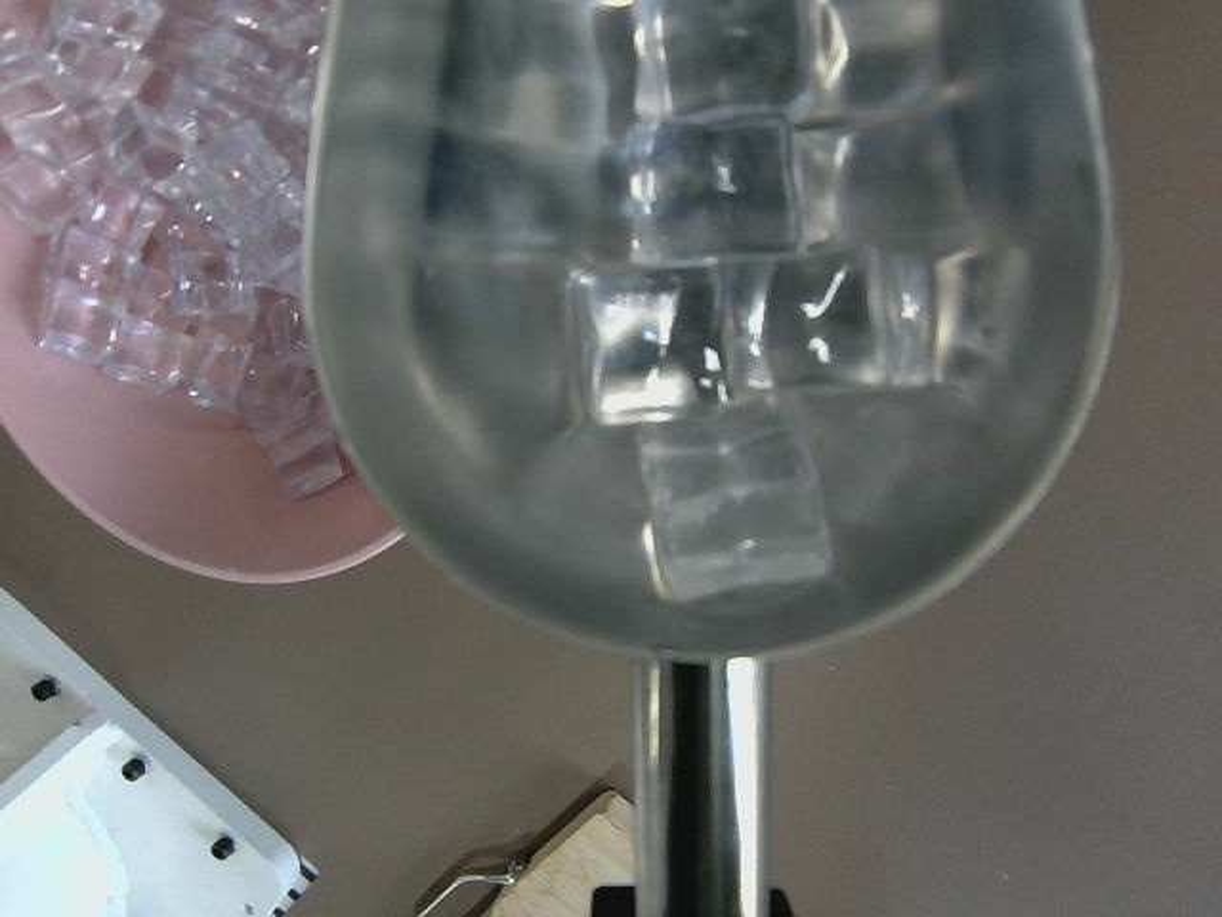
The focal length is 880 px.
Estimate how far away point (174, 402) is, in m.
0.319
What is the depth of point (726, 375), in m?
0.113
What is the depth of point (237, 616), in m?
0.414
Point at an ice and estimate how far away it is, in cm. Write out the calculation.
Pixel: (732, 482)
Edge pixels: (717, 410), (747, 587)
Apparent size = √((747 - 717)² + (587 - 410)²) = 180 px
Actual size ≈ 2.3 cm
Distance from the camera = focal length × actual size / apparent size = 880 × 2.3 / 180 = 11.2 cm
